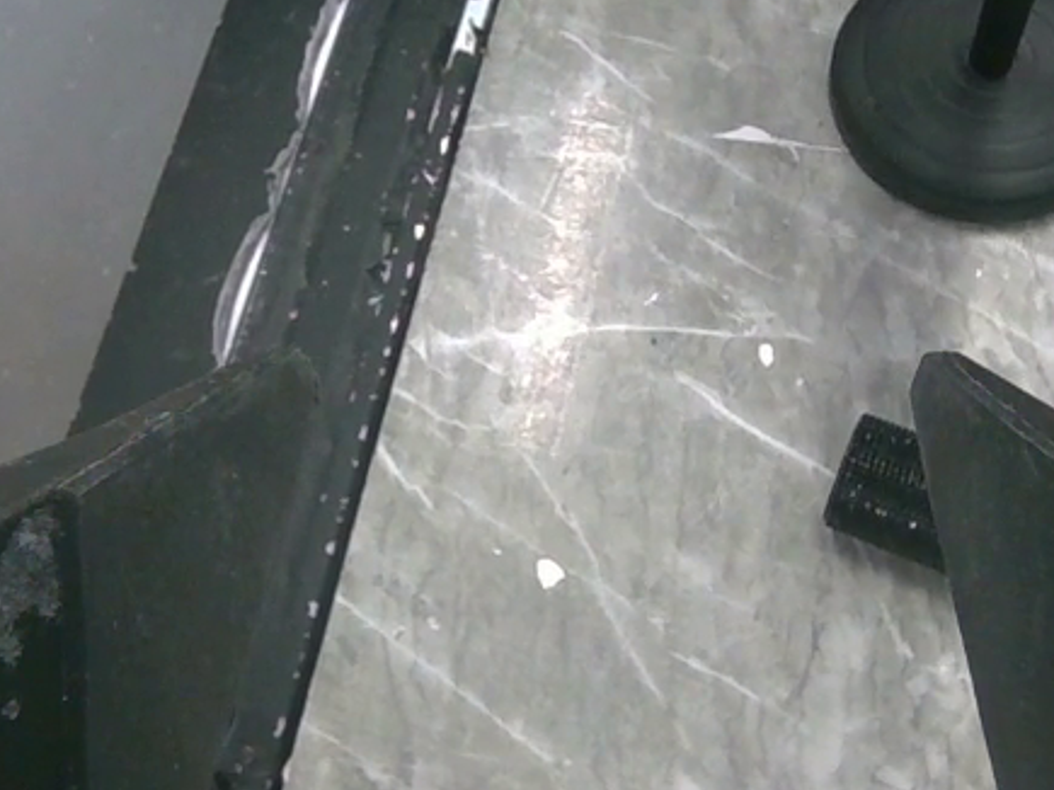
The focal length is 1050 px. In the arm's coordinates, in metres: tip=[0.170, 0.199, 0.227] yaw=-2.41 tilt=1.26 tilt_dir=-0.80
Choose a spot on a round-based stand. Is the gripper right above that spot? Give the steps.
Round-based stand: pixel (984, 149)
Spot straight below the gripper: (707, 554)
Offset right in the image ~ 0.104 m
Offset up in the image ~ 0.137 m
Image right, in the arm's axes = (cos(yaw), sin(yaw)) = (cos(-2.41), sin(-2.41)) = (-0.744, -0.668)
Image up, in the arm's axes = (-sin(yaw), cos(yaw)) = (0.668, -0.744)
Move = offset right * image right + offset up * image up = 0.104 * (-0.744, -0.668) + 0.137 * (0.668, -0.744) = (0.014, -0.171) m
New position = tip + move = (0.170, 0.199) + (0.014, -0.171) = (0.184, 0.028) m
Distance to move = sqrt(0.014**2 + (-0.171)**2) = 0.172 m
Lined up (within 0.02 m)? 0.172 >= 0.02, so no
